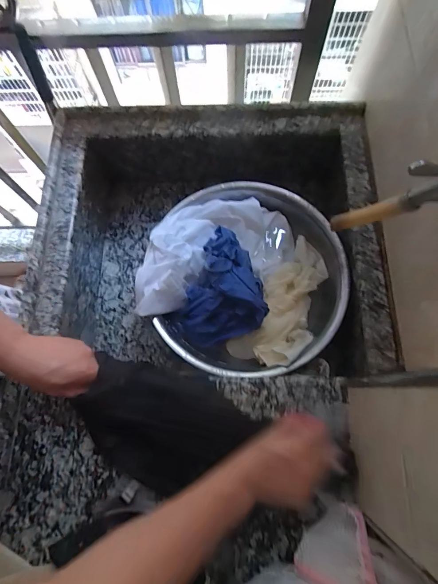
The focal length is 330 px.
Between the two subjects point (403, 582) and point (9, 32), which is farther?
point (9, 32)

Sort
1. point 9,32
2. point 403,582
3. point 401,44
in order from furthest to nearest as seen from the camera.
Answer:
1. point 401,44
2. point 9,32
3. point 403,582

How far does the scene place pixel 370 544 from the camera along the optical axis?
1.219 ft

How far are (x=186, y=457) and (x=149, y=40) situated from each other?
24.74 inches

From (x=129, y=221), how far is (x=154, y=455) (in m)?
0.491

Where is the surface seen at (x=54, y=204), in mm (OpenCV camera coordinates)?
(-279, -148, 551)

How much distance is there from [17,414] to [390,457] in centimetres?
48.6

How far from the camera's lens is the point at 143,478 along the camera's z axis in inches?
16.68

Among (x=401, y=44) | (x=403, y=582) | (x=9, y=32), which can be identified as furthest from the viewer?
(x=401, y=44)

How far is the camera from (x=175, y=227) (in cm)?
59.5

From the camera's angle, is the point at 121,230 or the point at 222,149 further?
the point at 121,230

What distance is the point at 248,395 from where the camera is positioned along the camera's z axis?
1.517ft

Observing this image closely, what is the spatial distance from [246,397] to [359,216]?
28.2 cm

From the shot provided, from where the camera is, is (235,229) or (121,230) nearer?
(235,229)

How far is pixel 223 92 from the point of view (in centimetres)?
61.8

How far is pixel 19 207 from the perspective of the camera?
1076 mm

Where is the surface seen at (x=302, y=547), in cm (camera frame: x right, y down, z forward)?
(10.1, 31.0, 39.4)

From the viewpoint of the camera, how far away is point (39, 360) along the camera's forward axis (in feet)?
1.249

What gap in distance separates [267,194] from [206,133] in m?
0.160

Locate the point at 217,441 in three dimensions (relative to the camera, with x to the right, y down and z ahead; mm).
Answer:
(-1, 194, 421)

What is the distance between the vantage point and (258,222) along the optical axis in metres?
0.630

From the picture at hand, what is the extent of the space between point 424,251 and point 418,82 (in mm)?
443

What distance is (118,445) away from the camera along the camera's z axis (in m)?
0.430
